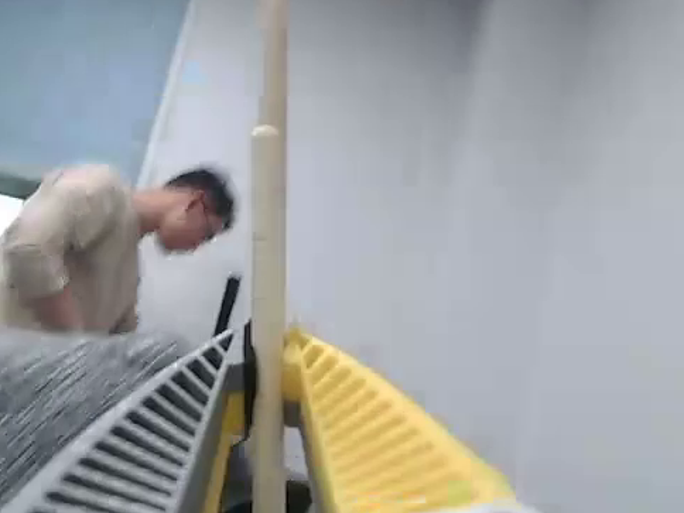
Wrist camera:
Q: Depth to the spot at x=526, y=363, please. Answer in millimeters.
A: Roughly 1545 mm.
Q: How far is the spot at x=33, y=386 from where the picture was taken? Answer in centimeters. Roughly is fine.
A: Roughly 34 cm.
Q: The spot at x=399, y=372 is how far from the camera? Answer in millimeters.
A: Roughly 1634 mm.
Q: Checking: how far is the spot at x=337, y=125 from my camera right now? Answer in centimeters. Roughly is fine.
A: Roughly 182 cm.
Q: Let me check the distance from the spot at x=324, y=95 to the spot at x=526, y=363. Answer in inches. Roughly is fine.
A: Roughly 36 in.
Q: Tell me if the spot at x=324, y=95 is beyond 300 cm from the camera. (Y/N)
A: N.
